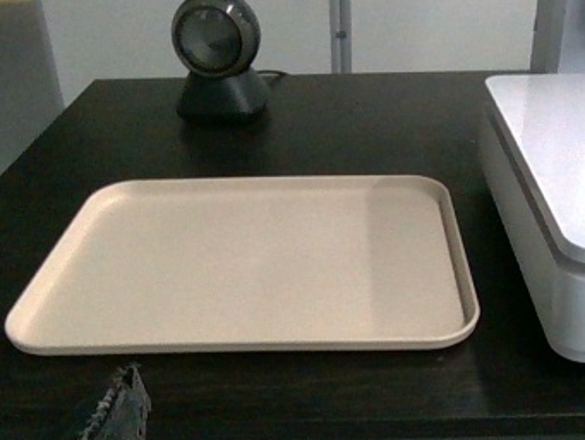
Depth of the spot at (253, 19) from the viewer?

Looks like 741 mm.

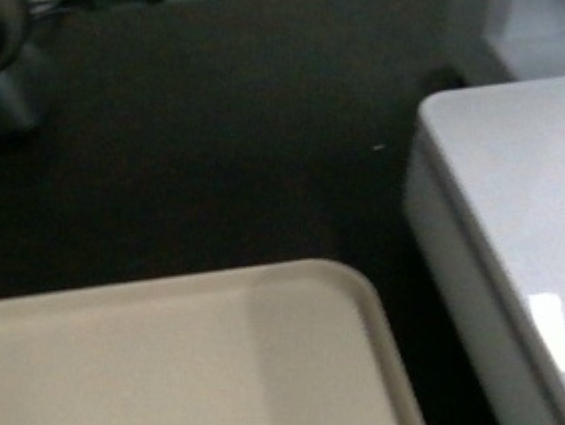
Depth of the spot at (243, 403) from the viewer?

Looks like 403 mm.

